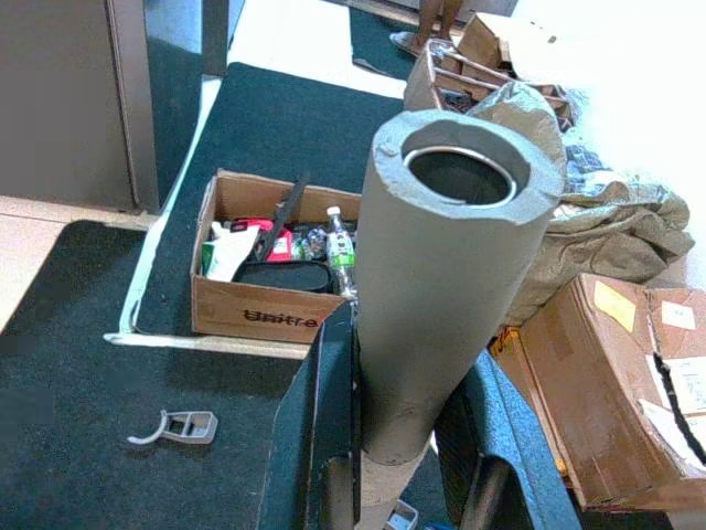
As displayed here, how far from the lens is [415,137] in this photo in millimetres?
70

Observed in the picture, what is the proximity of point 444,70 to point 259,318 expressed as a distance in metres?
0.92

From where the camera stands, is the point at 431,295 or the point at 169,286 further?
the point at 169,286

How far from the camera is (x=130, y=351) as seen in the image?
826 millimetres

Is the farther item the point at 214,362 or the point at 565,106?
the point at 565,106

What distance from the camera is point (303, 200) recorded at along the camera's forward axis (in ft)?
3.37

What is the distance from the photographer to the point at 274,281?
36.06 inches

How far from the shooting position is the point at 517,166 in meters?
0.07

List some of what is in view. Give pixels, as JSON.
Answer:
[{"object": "thick grey tube", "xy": [441, 253]}]

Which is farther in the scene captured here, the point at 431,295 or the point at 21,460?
the point at 21,460

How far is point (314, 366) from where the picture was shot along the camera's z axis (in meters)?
0.08

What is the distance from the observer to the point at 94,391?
2.502 ft

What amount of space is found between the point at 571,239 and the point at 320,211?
0.54 m

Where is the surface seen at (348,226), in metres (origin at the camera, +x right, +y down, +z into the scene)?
(-0.015, -0.075, 1.048)

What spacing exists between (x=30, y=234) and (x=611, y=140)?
1271mm

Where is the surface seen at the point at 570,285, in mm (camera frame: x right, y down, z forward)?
(415, 50, 859)

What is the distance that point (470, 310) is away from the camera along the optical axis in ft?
0.21
